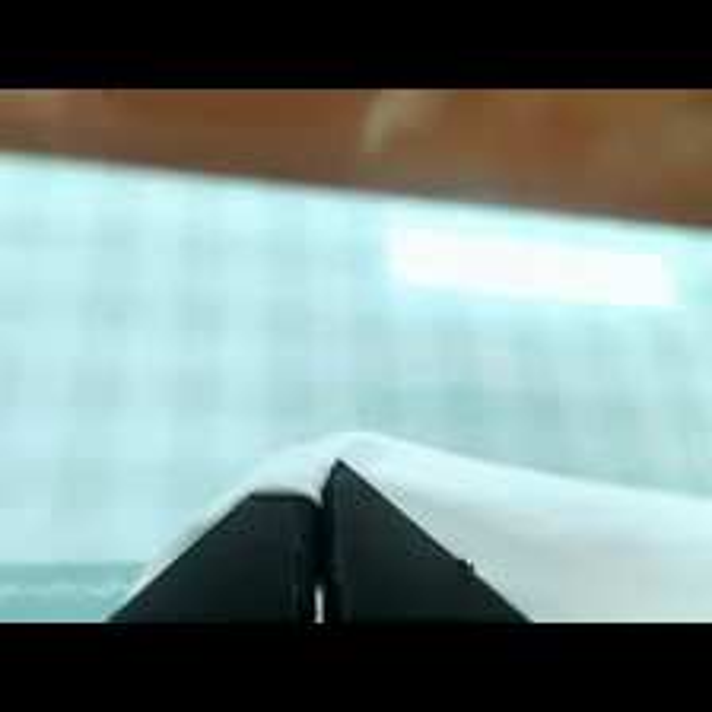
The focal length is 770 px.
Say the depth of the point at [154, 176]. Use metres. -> 0.696 m
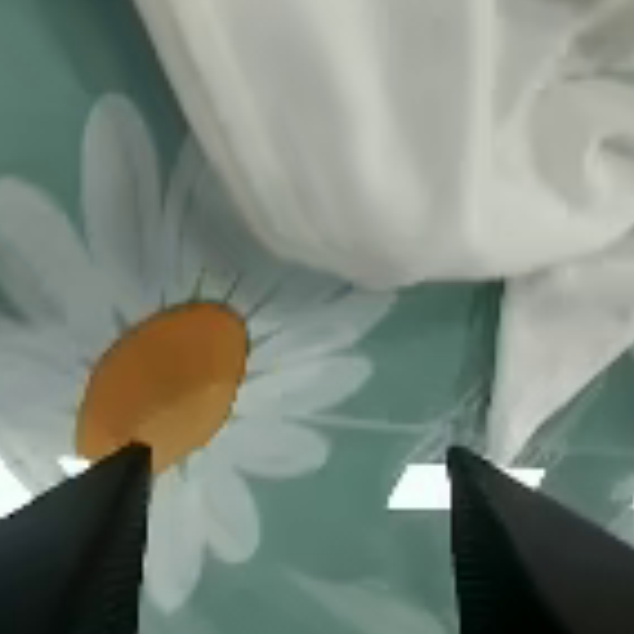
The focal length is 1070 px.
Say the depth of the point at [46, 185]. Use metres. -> 0.158 m
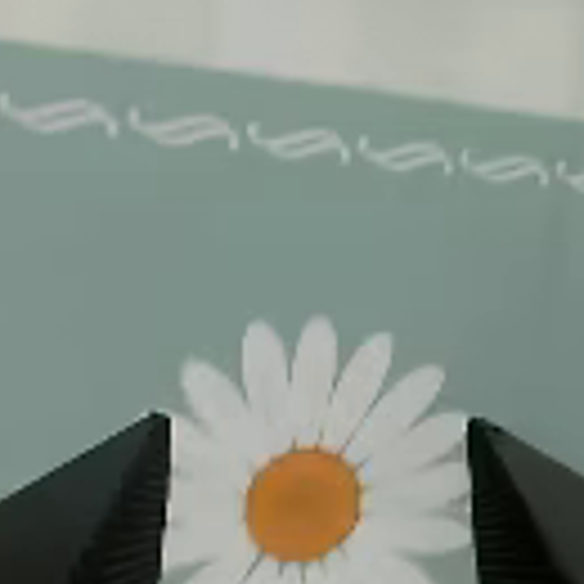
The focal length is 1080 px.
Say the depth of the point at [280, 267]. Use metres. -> 0.319 m
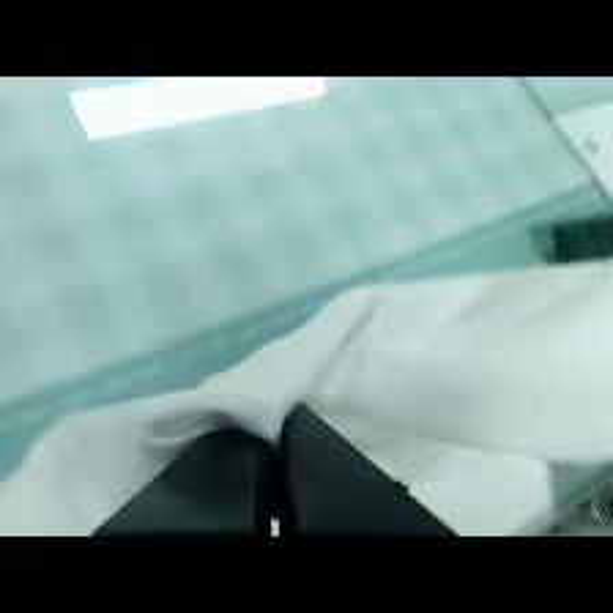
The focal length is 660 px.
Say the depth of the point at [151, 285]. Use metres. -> 0.606 m
